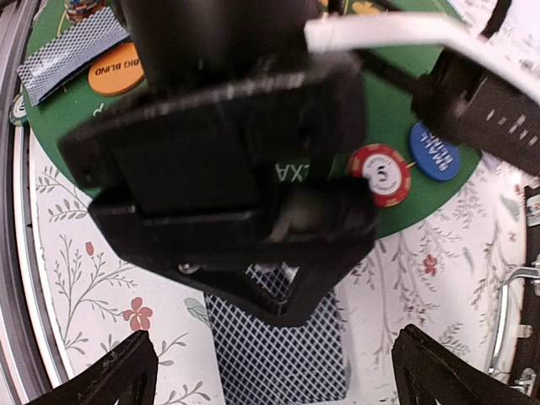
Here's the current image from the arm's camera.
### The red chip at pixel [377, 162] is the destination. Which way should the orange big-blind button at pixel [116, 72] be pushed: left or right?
right

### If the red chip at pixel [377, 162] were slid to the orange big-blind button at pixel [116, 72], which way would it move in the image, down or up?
up

